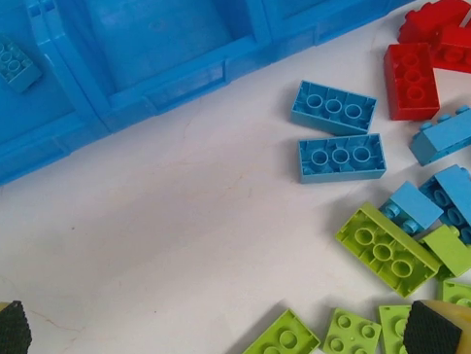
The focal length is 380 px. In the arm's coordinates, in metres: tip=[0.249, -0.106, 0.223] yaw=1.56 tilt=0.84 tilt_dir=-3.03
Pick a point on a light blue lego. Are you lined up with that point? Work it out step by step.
Light blue lego: pixel (339, 159)
Spot straight below the gripper: (252, 329)
Gap right in the image ≈ 0.078 m
Gap up in the image ≈ 0.128 m
Image right, in the arm's axes = (cos(yaw), sin(yaw)) = (cos(1.56), sin(1.56)) = (0.011, 1.000)
Image up, in the arm's axes = (-sin(yaw), cos(yaw)) = (-1.000, 0.011)
Move = gap right × image right + gap up × image up = 0.078 × (0.011, 1.000) + 0.128 × (-1.000, 0.011) = (-0.127, 0.079) m
New position = tip + move = (0.249, -0.106) + (-0.127, 0.079) = (0.122, -0.027) m
Length of the move = √((-0.127)² + 0.079²) = 0.150 m
Lined up (within 0.02 m)? 0.150 ≥ 0.02, so no
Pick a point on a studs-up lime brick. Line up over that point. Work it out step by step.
Studs-up lime brick: pixel (287, 341)
Spot straight below the gripper: (252, 329)
Gap right in the image ≈ 0.025 m
Gap up in the image ≈ -0.009 m
Image right, in the arm's axes = (cos(yaw), sin(yaw)) = (cos(1.56), sin(1.56)) = (0.011, 1.000)
Image up, in the arm's axes = (-sin(yaw), cos(yaw)) = (-1.000, 0.011)
Move = gap right × image right + gap up × image up = 0.025 × (0.011, 1.000) + (-0.009) × (-1.000, 0.011) = (0.009, 0.025) m
New position = tip + move = (0.249, -0.106) + (0.009, 0.025) = (0.258, -0.081) m
Length of the move = √(0.009² + 0.025²) = 0.027 m
Lined up to begin with (within 0.02 m)? 0.027 ≥ 0.02, so no
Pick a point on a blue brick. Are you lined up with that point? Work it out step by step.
Blue brick: pixel (335, 111)
Spot straight below the gripper: (252, 329)
Gap right in the image ≈ 0.080 m
Gap up in the image ≈ 0.171 m
Image right, in the arm's axes = (cos(yaw), sin(yaw)) = (cos(1.56), sin(1.56)) = (0.011, 1.000)
Image up, in the arm's axes = (-sin(yaw), cos(yaw)) = (-1.000, 0.011)
Move = gap right × image right + gap up × image up = 0.080 × (0.011, 1.000) + 0.171 × (-1.000, 0.011) = (-0.170, 0.082) m
New position = tip + move = (0.249, -0.106) + (-0.170, 0.082) = (0.079, -0.024) m
Length of the move = √((-0.170)² + 0.082²) = 0.189 m
Lined up (within 0.02 m)? 0.189 ≥ 0.02, so no
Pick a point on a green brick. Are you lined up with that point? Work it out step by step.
Green brick: pixel (393, 256)
Spot straight below the gripper: (252, 329)
Gap right in the image ≈ 0.103 m
Gap up in the image ≈ 0.047 m
Image right, in the arm's axes = (cos(yaw), sin(yaw)) = (cos(1.56), sin(1.56)) = (0.011, 1.000)
Image up, in the arm's axes = (-sin(yaw), cos(yaw)) = (-1.000, 0.011)
Move = gap right × image right + gap up × image up = 0.103 × (0.011, 1.000) + 0.047 × (-1.000, 0.011) = (-0.046, 0.104) m
New position = tip + move = (0.249, -0.106) + (-0.046, 0.104) = (0.203, -0.002) m
Length of the move = √((-0.046)² + 0.104²) = 0.114 m
Lined up (within 0.02 m)? 0.114 ≥ 0.02, so no
